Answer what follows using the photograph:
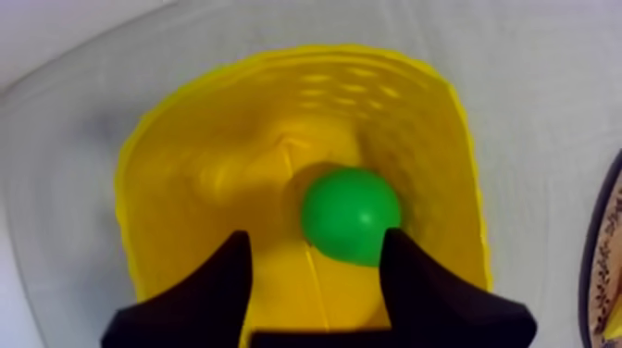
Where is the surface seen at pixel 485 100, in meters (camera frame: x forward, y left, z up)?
(0.273, -0.148, 0.064)

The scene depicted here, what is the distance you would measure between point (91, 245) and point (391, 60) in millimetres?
299

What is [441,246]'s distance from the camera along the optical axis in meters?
0.20

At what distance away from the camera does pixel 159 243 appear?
0.20 m

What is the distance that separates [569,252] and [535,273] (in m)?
0.04

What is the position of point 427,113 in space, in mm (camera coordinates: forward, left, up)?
(185, -63, 34)

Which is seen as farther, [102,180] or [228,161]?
[102,180]

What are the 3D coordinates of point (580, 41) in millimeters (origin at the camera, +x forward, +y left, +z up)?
(267, -273, 137)

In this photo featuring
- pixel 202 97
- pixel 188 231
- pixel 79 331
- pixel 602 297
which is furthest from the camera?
pixel 79 331

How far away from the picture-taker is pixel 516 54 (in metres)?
0.27

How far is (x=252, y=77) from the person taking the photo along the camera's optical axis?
170 mm

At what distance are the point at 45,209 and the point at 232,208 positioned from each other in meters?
0.21

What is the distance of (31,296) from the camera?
0.956ft

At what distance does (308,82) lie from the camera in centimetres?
19.8

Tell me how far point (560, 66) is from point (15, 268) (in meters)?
0.61

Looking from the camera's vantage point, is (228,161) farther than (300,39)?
No

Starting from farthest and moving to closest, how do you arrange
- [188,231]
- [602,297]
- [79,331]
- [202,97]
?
[79,331]
[602,297]
[188,231]
[202,97]

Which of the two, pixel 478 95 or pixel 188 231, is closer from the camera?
pixel 188 231

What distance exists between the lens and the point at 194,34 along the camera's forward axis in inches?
11.07

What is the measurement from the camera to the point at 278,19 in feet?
0.91

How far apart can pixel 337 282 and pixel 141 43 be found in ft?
0.87

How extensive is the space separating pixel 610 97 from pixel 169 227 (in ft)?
1.36

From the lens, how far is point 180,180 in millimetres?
219
